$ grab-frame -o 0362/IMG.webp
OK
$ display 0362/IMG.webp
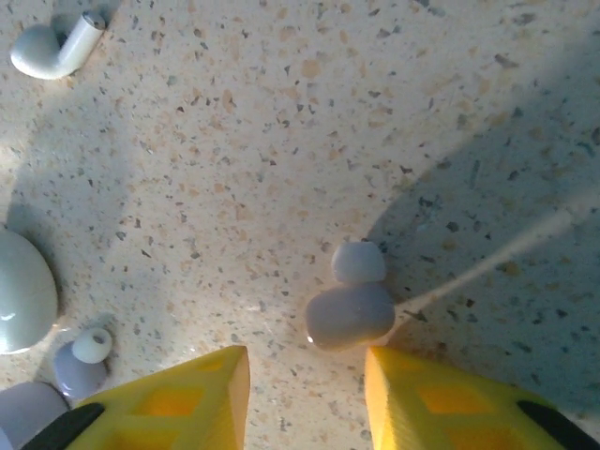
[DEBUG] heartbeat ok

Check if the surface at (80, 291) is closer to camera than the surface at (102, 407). no
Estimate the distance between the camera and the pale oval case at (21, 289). ~5.1in
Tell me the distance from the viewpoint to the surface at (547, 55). ~2.6in
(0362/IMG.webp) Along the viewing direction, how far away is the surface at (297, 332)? ~4.0in
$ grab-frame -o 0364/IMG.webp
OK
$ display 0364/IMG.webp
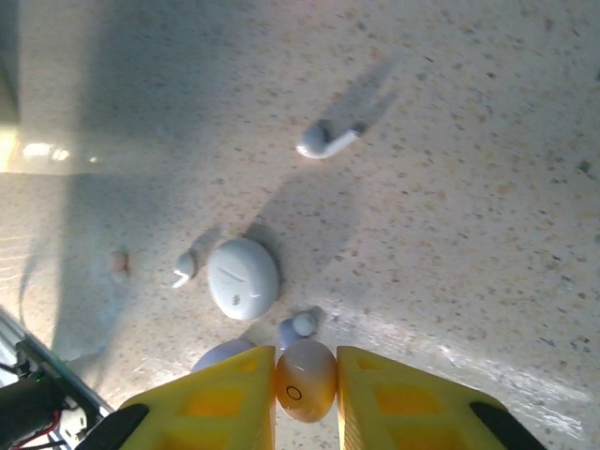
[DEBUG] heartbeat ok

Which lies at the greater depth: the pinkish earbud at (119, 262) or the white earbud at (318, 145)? the pinkish earbud
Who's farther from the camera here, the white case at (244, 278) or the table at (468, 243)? the white case
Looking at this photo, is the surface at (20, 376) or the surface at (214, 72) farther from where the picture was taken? the surface at (20, 376)
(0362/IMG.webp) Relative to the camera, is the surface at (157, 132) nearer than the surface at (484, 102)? no
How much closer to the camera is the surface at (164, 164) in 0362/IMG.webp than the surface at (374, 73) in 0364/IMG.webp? 2.4in
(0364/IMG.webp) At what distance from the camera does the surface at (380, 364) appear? ~3.1in
